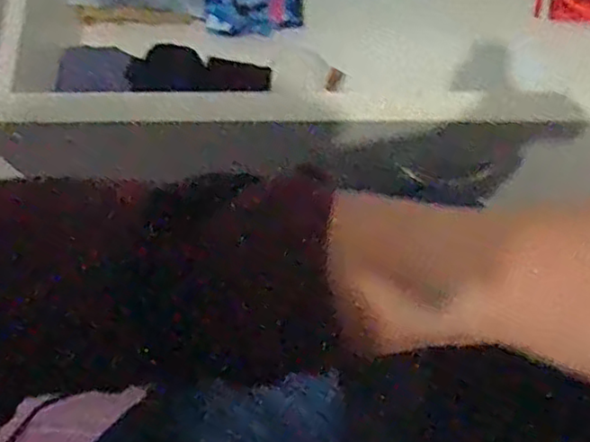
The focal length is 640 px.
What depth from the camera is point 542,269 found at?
0.536 ft

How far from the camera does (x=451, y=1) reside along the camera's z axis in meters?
0.767

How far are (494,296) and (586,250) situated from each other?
0.089ft

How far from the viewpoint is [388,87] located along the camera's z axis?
2.333 ft

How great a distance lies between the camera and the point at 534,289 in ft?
0.538

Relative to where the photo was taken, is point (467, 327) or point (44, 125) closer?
point (467, 327)

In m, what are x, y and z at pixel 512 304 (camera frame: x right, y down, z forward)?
(0.058, 0.022, 0.165)

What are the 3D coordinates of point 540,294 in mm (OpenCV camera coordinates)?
(65, 19, 164)

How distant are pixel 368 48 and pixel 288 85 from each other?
0.403 ft

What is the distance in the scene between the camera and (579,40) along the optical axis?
75.3 cm

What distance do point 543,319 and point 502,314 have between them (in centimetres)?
1.1

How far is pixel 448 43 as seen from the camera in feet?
2.406

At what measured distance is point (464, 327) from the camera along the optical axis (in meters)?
0.168

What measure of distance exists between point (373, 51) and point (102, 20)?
339 millimetres

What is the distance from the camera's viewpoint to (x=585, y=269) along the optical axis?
6.35 inches

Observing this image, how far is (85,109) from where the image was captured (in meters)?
0.594

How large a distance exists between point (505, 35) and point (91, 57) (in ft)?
1.580

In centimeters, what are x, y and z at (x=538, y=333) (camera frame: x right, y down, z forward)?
(6.6, 3.0, 16.6)

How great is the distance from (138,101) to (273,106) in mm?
122
